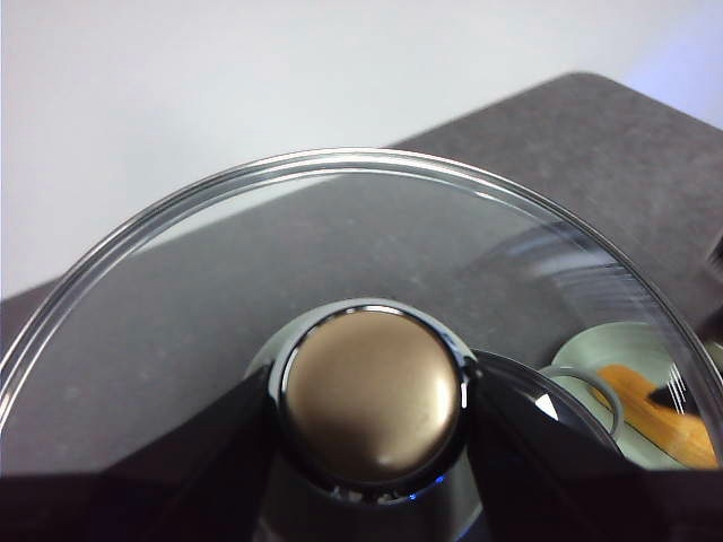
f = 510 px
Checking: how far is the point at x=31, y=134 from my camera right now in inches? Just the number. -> 22.6
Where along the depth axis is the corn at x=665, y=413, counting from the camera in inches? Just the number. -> 18.0
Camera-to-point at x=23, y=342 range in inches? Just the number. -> 6.1
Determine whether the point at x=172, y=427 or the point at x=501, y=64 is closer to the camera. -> point at x=172, y=427
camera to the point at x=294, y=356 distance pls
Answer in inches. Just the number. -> 4.3
